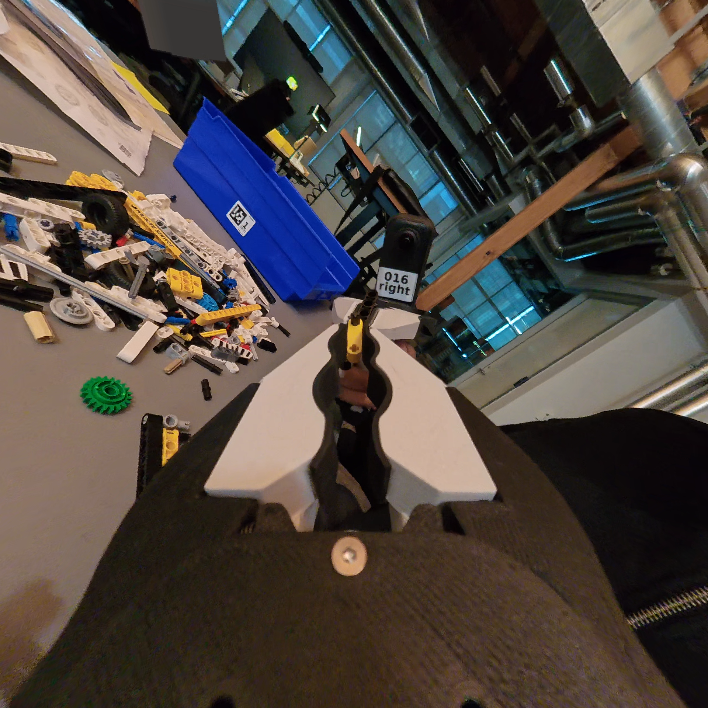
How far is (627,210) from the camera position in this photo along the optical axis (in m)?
2.274

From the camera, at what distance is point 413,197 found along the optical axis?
60.82 inches

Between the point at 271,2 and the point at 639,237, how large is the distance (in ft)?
21.625

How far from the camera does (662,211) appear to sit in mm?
2063

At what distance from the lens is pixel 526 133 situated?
3.481 meters

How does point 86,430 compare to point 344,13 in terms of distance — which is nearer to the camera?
point 86,430

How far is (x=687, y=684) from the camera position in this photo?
14.2cm

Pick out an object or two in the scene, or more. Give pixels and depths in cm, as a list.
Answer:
- blue bin [268,229]: 42.6 cm
- small yellow connector [354,341]: 13.8 cm
- green gear [106,394]: 15.3 cm
- short black holed beam [366,305]: 18.1 cm
- grey table [57,479]: 12.3 cm

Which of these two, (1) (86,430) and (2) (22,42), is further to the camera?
(2) (22,42)

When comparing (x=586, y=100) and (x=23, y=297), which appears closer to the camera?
(x=23, y=297)

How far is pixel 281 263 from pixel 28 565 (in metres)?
0.390

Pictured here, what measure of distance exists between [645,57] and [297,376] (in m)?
3.056

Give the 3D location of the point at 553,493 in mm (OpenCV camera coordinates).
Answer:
(43, 30, 64)

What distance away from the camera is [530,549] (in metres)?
0.055

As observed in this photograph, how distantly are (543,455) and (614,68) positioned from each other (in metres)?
2.839

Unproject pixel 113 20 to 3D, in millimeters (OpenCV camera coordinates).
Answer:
(-1419, -1965, 1750)

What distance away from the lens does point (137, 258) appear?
23.8 cm

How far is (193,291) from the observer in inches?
9.54
